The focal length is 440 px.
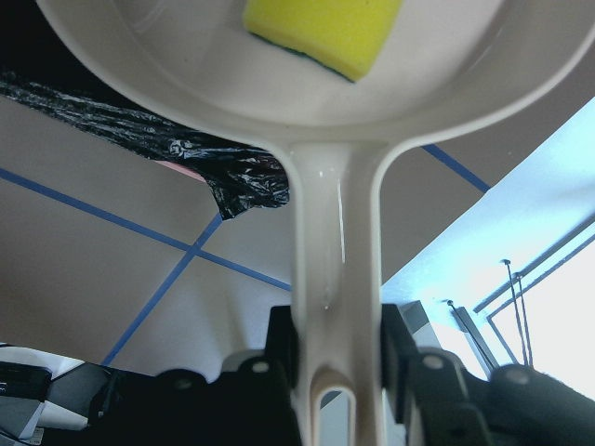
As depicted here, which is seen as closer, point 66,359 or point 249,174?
point 249,174

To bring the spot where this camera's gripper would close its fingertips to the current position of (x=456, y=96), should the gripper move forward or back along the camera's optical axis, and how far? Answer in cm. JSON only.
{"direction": "forward", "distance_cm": 4.2}

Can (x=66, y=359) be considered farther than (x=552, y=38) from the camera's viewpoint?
Yes

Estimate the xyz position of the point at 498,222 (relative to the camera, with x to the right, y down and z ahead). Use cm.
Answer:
(71.7, 0.2, 161.0)

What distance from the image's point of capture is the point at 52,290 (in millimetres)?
473

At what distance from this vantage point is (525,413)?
97 millimetres

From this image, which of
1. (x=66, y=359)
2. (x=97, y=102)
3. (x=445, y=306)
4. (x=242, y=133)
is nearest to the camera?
(x=242, y=133)

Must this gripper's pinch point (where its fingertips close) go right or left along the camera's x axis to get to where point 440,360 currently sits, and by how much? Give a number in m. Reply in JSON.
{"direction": "right", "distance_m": 0.023}

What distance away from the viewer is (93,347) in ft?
1.779

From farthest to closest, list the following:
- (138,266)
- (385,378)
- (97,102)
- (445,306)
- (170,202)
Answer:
(445,306) → (138,266) → (170,202) → (97,102) → (385,378)

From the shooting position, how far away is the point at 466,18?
199 millimetres

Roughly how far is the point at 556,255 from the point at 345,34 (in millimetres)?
1910

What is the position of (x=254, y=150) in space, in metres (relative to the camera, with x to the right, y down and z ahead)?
(-0.035, -0.049, 0.298)

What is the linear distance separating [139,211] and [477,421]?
40.3cm

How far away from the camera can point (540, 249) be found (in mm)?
1759

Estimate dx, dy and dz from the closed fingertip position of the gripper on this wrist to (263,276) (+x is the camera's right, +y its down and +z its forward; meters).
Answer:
(-0.061, 0.026, 0.357)

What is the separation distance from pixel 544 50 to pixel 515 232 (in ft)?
5.404

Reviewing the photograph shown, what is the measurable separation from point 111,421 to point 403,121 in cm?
15.9

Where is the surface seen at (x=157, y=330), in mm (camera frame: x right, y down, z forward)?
(-185, 136, 544)

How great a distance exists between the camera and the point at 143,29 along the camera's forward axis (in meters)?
0.189

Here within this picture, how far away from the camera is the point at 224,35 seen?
0.649 feet

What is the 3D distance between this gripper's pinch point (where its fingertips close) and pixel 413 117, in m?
0.101

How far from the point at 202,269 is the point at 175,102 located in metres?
0.342

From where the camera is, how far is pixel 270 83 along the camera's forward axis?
20.3 cm

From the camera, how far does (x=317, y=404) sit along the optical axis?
0.476ft

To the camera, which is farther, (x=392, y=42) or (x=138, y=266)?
(x=138, y=266)
